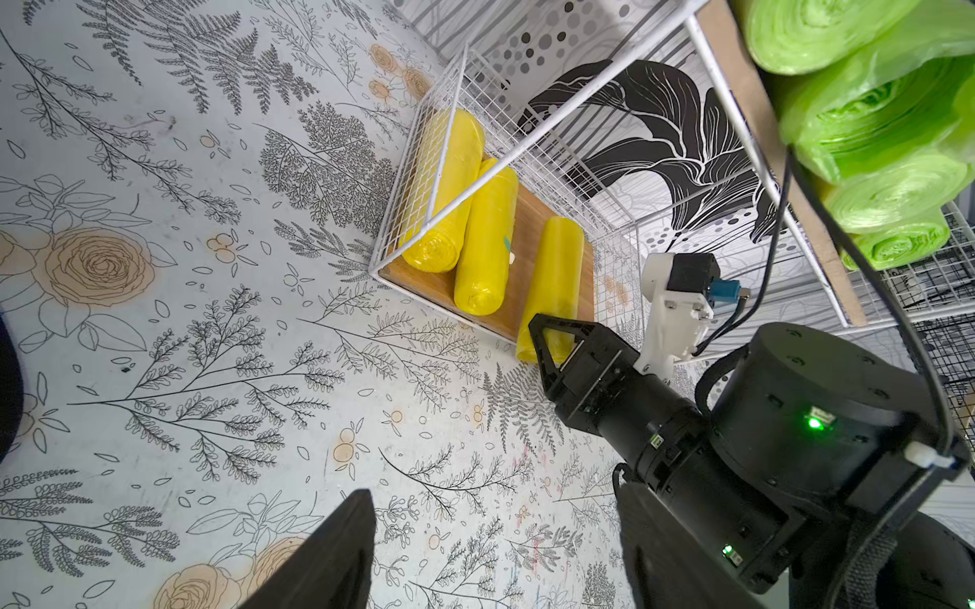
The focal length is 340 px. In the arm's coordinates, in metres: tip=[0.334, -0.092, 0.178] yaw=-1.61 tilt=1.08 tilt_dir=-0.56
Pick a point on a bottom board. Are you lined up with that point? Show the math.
Bottom board: at (431, 286)
Spot straight below the gripper: (305, 479)
Offset right in the image ~ 0.069 m
Offset up in the image ~ 0.140 m
Image right, in the arm's axes = (cos(yaw), sin(yaw)) = (cos(-1.61), sin(-1.61)) = (-0.039, -0.999)
Image up, in the arm's axes = (-sin(yaw), cos(yaw)) = (0.999, -0.039)
Move = offset right * image right + offset up * image up = 0.069 * (-0.039, -0.999) + 0.140 * (0.999, -0.039) = (0.137, -0.074) m
Goal = tip + move = (0.334, -0.092) + (0.137, -0.074) = (0.471, -0.166) m
Length of the move = sqrt(0.137**2 + (-0.074)**2) = 0.156 m
Lined up (within 0.02 m)? 0.156 >= 0.02, so no
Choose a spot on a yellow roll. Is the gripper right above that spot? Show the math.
Yellow roll: at (553, 293)
Spot straight below the gripper: (305, 479)
Offset right in the image ~ 0.175 m
Offset up in the image ~ 0.150 m
Image right, in the arm's axes = (cos(yaw), sin(yaw)) = (cos(-1.61), sin(-1.61)) = (-0.039, -0.999)
Image up, in the arm's axes = (-sin(yaw), cos(yaw)) = (0.999, -0.039)
Move = offset right * image right + offset up * image up = 0.175 * (-0.039, -0.999) + 0.150 * (0.999, -0.039) = (0.143, -0.181) m
Goal = tip + move = (0.334, -0.092) + (0.143, -0.181) = (0.477, -0.273) m
Length of the move = sqrt(0.143**2 + (-0.181)**2) = 0.231 m
Lined up (within 0.02 m)? 0.231 >= 0.02, so no
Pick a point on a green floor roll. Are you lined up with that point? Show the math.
Green floor roll: at (881, 106)
Spot straight below the gripper: (305, 479)
Offset right in the image ~ 0.091 m
Offset up in the image ~ 0.122 m
Image right, in the arm's axes = (cos(yaw), sin(yaw)) = (cos(-1.61), sin(-1.61)) = (-0.039, -0.999)
Image up, in the arm's axes = (-sin(yaw), cos(yaw)) = (0.999, -0.039)
Move = offset right * image right + offset up * image up = 0.091 * (-0.039, -0.999) + 0.122 * (0.999, -0.039) = (0.118, -0.096) m
Goal = tip + move = (0.334, -0.092) + (0.118, -0.096) = (0.452, -0.188) m
Length of the move = sqrt(0.118**2 + (-0.096)**2) = 0.152 m
Lined up (within 0.02 m)? 0.152 >= 0.02, so no
